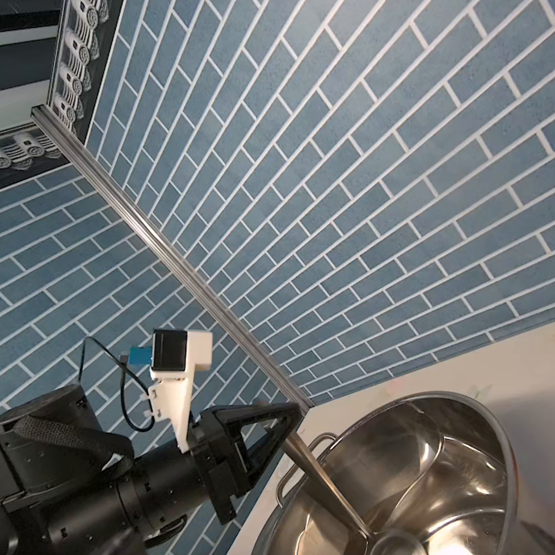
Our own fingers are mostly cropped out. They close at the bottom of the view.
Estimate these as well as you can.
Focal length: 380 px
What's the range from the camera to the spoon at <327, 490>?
Roughly 416 mm
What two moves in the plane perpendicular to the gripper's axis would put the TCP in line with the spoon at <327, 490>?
9 mm to the right and 247 mm down
